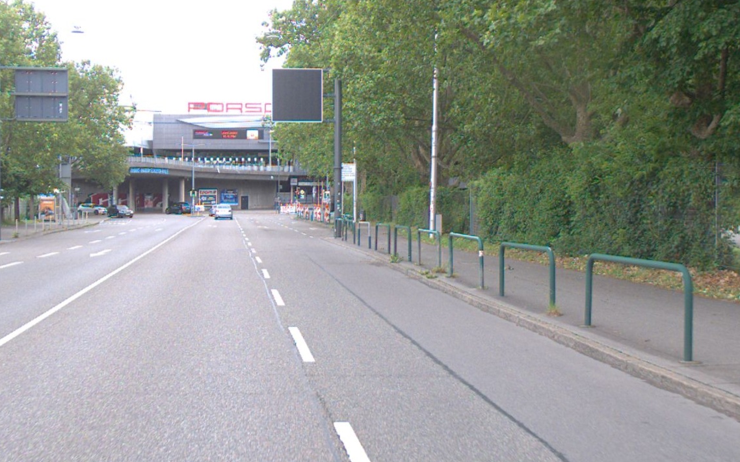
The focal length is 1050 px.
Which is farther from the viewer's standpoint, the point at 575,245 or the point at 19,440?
the point at 575,245

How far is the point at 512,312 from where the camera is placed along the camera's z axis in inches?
606

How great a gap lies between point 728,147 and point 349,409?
1233 centimetres

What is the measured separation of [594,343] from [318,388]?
162 inches

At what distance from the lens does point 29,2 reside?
69.0 m

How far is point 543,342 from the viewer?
12518 millimetres

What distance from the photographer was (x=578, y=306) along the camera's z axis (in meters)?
15.8

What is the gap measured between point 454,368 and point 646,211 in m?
14.0

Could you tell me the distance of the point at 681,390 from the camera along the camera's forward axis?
30.8 ft

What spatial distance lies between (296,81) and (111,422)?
4223 cm

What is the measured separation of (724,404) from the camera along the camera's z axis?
862cm

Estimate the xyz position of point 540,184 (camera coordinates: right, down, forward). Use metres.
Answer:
(4.89, -1.28, 30.43)

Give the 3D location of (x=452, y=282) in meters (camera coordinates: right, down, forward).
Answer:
(1.61, 0.96, 20.80)

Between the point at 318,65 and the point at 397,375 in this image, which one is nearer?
the point at 397,375

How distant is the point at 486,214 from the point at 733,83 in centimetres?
1728

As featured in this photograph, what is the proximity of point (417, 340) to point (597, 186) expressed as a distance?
14.7 metres

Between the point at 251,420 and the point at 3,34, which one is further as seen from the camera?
the point at 3,34

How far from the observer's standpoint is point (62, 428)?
721 centimetres

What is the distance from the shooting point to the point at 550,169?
1172 inches

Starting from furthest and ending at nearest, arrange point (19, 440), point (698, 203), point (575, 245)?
point (575, 245) → point (698, 203) → point (19, 440)

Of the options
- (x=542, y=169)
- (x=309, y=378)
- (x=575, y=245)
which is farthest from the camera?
(x=542, y=169)

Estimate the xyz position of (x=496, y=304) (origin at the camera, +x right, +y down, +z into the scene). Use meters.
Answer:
(1.96, 1.09, 16.56)

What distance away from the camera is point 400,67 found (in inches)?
1780
